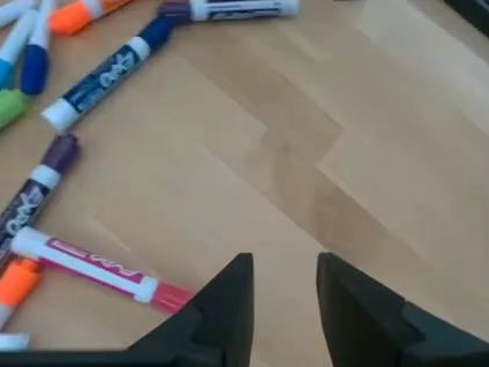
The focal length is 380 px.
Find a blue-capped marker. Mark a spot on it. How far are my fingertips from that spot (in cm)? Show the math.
Where the fingertips would meet: pixel (295, 272), depth ≈ 10.9 cm
Blue-capped marker: pixel (76, 103), depth ≈ 25.9 cm
Ahead = object depth − fingertip depth = 25.9 − 10.9 = 15.0 cm
Right of the fingertips ≈ -13.7 cm
Down from the fingertips ≈ -9.1 cm
Total distance = √(ahead² + right² + down²) = √(15.0² + (-13.7)² + (-9.1)²) = 22.3 cm
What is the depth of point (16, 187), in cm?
25.3
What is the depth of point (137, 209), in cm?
26.6
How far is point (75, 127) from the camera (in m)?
0.272
